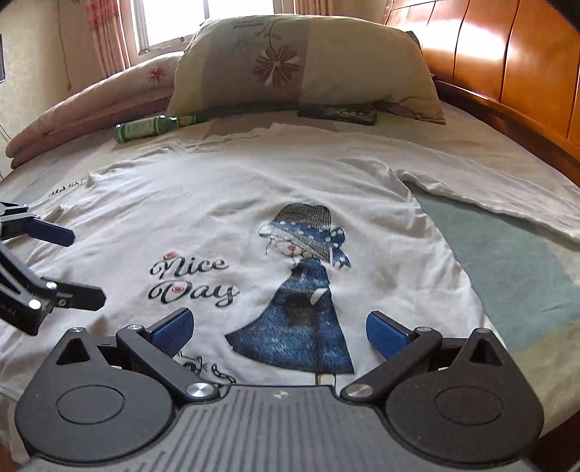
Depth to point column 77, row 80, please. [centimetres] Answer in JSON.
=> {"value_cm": 165.2}
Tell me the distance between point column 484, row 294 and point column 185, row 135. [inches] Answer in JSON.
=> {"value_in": 21.8}
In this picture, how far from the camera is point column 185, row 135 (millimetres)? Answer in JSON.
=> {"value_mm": 496}
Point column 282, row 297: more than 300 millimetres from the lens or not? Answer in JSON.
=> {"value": false}
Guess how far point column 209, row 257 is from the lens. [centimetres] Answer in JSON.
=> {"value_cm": 20.8}
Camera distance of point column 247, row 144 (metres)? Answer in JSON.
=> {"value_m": 0.395}
